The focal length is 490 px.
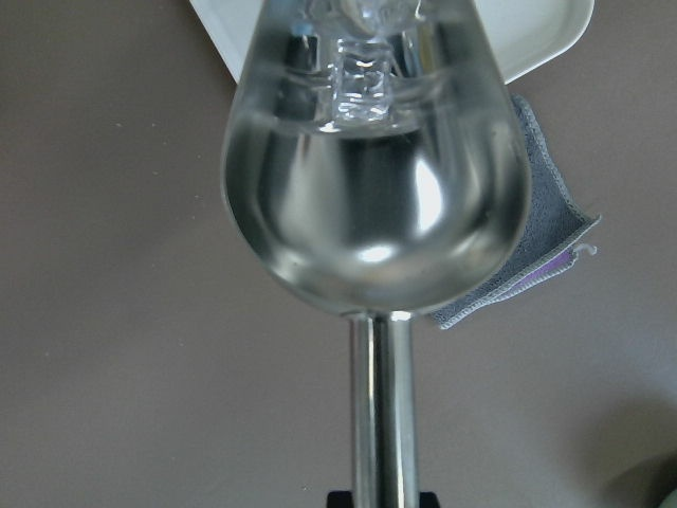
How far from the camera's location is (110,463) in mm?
359

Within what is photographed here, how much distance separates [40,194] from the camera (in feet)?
1.02

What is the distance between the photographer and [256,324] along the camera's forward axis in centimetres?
34.3

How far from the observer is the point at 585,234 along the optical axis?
346 millimetres

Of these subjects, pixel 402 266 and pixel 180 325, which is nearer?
pixel 402 266

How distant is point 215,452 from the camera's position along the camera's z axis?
36.4 centimetres

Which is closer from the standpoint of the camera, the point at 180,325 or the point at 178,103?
the point at 178,103

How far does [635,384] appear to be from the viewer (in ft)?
1.24

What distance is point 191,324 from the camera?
0.34 m

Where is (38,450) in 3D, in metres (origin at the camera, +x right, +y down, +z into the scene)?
(-0.218, 0.143, 0.352)

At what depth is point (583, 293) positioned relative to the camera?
0.36 meters

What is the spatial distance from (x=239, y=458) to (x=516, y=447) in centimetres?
21.4

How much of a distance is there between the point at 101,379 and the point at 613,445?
394mm

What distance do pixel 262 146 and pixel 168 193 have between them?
0.635 feet

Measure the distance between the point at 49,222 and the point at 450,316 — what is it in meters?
0.27

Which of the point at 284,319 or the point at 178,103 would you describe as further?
the point at 284,319

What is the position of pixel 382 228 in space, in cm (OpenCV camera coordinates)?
(1.1, -0.7, 13.1)

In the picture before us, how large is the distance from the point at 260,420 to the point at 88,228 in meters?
0.18

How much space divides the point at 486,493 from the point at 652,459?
0.14 m

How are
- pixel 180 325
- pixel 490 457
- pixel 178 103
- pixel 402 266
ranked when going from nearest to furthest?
pixel 402 266 → pixel 178 103 → pixel 180 325 → pixel 490 457

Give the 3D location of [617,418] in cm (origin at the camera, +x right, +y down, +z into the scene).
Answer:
(21.9, 13.1, 38.5)

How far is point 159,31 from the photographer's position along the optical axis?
0.29m

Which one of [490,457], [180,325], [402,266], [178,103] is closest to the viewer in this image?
[402,266]
